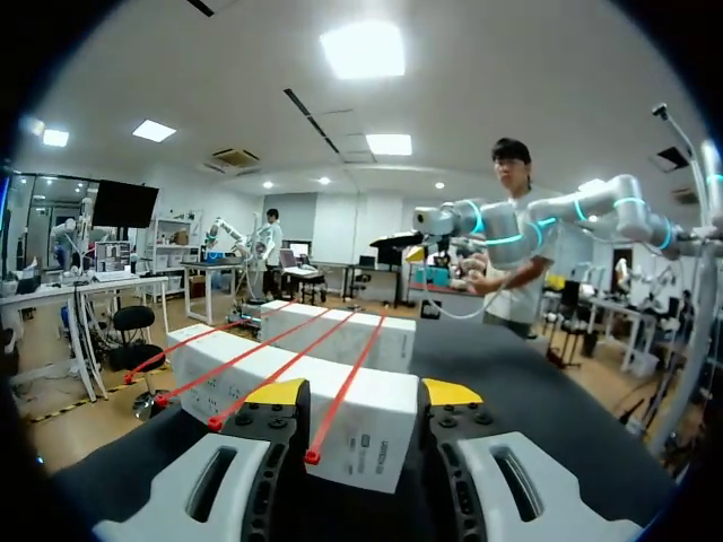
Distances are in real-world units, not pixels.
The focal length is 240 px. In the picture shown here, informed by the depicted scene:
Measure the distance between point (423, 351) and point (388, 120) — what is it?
2779mm

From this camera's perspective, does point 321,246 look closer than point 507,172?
No

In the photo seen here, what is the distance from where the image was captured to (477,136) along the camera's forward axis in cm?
239.1

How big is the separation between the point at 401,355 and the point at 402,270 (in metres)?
4.67

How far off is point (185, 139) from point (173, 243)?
194.1 centimetres

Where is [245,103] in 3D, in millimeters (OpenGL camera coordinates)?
(-1351, 1960, -1869)

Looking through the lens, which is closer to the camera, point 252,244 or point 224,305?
point 252,244

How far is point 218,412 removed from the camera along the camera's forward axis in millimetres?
193

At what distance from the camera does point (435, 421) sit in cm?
7.8

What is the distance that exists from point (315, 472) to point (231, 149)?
13.911ft

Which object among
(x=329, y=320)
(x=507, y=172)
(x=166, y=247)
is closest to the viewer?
(x=329, y=320)

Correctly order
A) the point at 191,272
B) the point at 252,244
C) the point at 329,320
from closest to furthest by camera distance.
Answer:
the point at 329,320
the point at 252,244
the point at 191,272

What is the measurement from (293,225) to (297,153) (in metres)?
2.38

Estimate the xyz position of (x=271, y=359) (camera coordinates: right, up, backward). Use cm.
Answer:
(-9.2, -7.8, -20.9)

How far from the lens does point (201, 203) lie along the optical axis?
4.07 metres

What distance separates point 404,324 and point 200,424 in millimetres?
345

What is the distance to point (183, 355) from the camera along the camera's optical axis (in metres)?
0.20

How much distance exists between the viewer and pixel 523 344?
0.61 m

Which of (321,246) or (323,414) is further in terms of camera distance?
(321,246)

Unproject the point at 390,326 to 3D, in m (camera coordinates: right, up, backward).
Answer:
(0.037, -0.076, -0.373)

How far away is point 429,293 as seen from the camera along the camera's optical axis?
1.85 metres

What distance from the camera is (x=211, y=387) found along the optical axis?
190mm

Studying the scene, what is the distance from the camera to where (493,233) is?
1.784ft
